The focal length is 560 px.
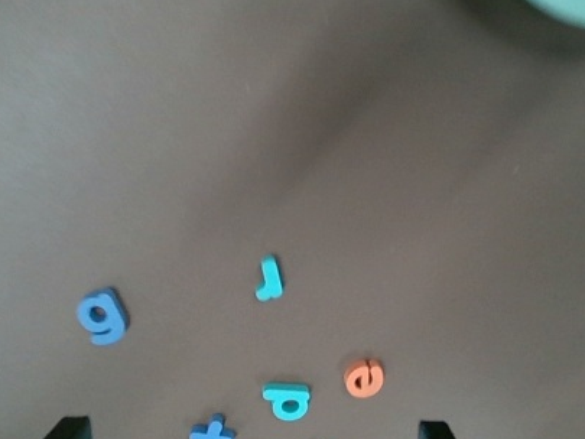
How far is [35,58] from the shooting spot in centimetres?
28.8

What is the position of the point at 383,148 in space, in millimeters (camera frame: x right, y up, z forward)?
(53, 42, 326)

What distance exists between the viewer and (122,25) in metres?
0.288

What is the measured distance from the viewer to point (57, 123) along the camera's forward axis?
30.0cm

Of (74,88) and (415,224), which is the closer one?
(74,88)

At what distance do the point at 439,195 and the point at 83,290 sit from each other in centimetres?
22.3

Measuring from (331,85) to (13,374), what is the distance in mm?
263

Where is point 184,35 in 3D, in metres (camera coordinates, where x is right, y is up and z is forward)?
(-0.056, 0.096, 0.293)

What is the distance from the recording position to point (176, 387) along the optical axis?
36.5 centimetres

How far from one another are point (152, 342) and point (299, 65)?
19.2 cm

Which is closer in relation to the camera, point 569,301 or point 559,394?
point 569,301

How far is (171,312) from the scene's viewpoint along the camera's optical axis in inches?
13.63

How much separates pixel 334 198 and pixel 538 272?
0.151 metres

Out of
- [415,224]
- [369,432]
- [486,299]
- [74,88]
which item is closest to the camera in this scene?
[74,88]

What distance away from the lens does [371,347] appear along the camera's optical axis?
373 millimetres

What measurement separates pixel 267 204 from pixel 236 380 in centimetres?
12.4

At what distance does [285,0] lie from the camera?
293 mm

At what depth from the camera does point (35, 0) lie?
27.9cm

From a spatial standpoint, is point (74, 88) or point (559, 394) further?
point (559, 394)

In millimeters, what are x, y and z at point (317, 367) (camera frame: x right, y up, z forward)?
(16, -99, 373)

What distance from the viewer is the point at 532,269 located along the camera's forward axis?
0.368m

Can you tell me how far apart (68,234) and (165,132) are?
0.083 metres

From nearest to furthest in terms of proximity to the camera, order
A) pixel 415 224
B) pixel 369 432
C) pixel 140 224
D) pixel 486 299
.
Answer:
1. pixel 140 224
2. pixel 415 224
3. pixel 486 299
4. pixel 369 432
